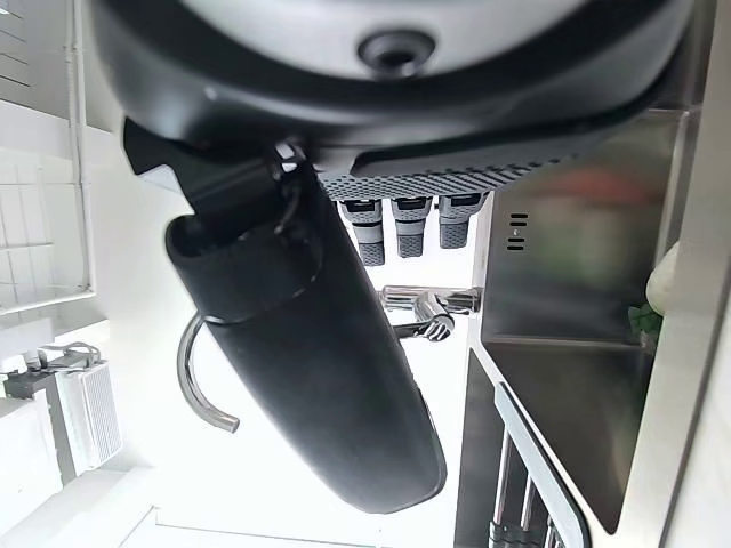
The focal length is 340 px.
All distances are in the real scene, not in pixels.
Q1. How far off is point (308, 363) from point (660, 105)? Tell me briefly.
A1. As the crow flies, point (660, 105) to point (308, 363) is 465mm.

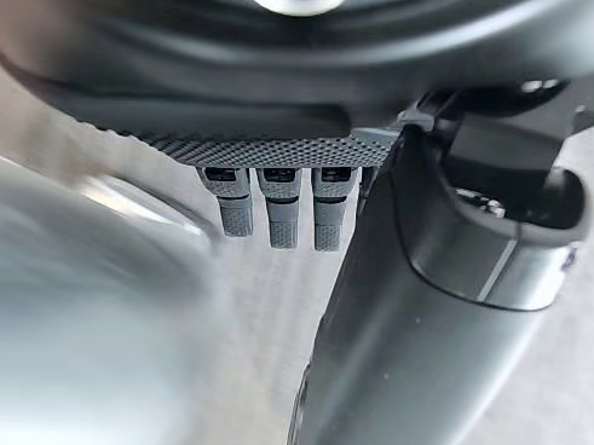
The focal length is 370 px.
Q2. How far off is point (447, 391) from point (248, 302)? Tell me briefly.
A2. As the crow flies, point (248, 302) to point (447, 391) is 611mm.

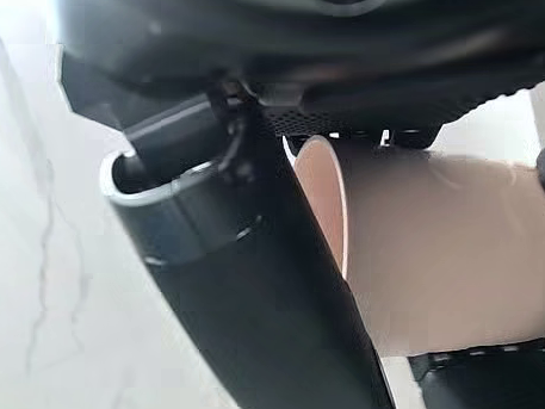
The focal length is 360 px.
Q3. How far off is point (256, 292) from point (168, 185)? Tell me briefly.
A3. As the crow flies, point (168, 185) to point (256, 292) is 24mm.

